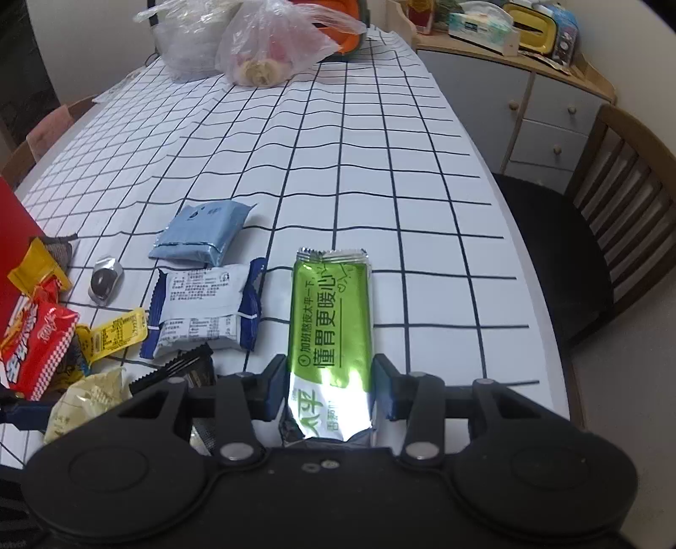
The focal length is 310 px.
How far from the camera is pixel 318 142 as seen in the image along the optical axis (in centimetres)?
29.7

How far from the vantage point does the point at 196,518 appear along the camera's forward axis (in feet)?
0.12

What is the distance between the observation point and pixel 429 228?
0.23 meters

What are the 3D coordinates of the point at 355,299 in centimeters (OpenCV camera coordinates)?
(1.2, 0.6, 15.6)

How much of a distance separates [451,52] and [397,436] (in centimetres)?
69.8

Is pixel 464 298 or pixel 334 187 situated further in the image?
pixel 334 187

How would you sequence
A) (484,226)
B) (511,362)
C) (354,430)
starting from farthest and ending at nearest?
(484,226) > (511,362) > (354,430)

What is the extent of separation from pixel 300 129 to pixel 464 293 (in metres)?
0.25

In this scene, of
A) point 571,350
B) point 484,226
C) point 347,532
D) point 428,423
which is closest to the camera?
point 347,532

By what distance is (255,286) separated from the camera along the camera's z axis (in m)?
0.20

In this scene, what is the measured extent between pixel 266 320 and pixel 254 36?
1.400ft

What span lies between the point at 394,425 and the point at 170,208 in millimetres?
255

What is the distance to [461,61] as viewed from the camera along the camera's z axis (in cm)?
49.7

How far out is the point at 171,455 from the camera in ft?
0.16

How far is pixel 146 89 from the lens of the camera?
510 millimetres

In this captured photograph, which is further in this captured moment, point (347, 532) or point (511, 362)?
point (511, 362)

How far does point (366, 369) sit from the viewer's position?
0.14 metres

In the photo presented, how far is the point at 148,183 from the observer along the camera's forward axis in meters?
0.28

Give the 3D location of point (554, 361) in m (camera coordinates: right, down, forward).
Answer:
(0.145, 0.048, 0.163)

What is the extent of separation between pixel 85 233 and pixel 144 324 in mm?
174

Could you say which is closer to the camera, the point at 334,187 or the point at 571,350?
the point at 334,187

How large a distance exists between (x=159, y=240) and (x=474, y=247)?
24.8 centimetres

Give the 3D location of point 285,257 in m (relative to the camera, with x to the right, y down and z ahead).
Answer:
(-0.032, -0.021, 0.217)
